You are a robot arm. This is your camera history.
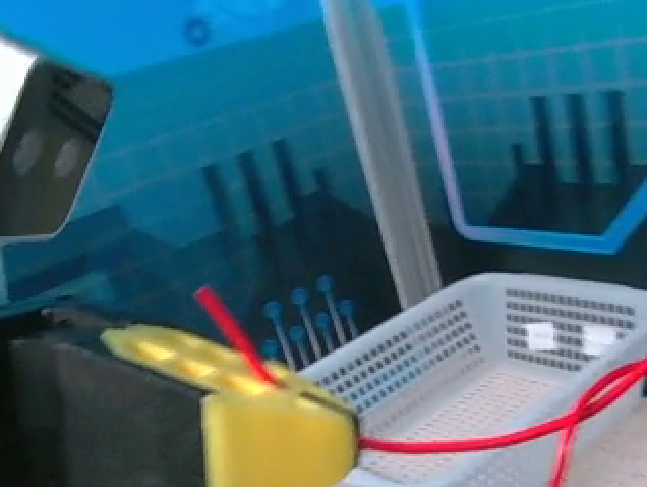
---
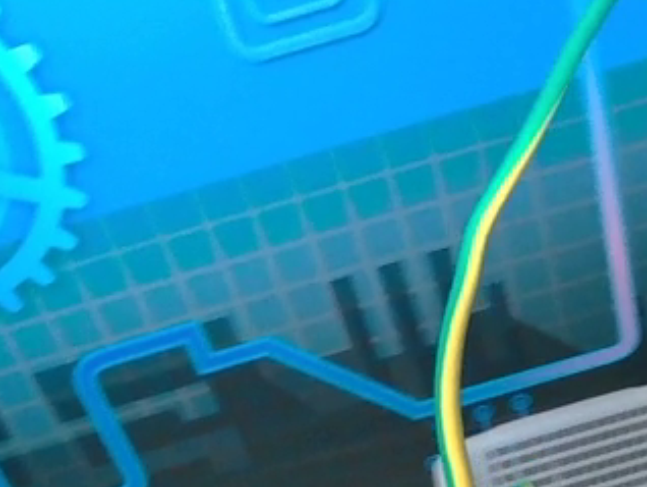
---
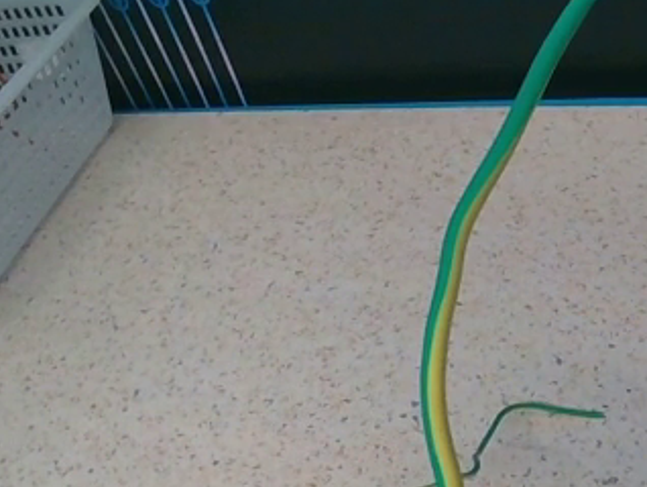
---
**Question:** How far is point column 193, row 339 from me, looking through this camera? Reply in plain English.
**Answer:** About 19.4 inches from the camera.

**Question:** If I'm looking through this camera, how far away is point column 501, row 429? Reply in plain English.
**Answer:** Point column 501, row 429 sits about 15.0 inches away.

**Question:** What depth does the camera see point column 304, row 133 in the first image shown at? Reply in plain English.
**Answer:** Approximately 35.8 inches.

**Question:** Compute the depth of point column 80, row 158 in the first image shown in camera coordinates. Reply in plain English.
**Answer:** 8.4 inches.

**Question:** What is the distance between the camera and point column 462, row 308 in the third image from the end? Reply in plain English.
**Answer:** 34.3 inches.

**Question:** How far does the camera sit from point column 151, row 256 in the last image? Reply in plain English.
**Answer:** Looks like 22.1 inches.

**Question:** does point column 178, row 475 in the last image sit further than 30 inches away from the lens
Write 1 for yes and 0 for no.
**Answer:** 0

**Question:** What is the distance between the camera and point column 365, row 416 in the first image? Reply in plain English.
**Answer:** Roughly 31.0 inches.

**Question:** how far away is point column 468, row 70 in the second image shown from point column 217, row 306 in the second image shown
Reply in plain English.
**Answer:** Just about 10.9 inches.

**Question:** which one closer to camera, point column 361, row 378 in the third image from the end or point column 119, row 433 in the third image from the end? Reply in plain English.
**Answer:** Point column 119, row 433 in the third image from the end, by the look of it.

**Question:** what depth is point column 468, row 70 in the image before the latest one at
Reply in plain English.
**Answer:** Depth: 24.2 inches.

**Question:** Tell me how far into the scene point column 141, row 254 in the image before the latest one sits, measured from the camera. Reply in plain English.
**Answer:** It's about 26.0 inches away.

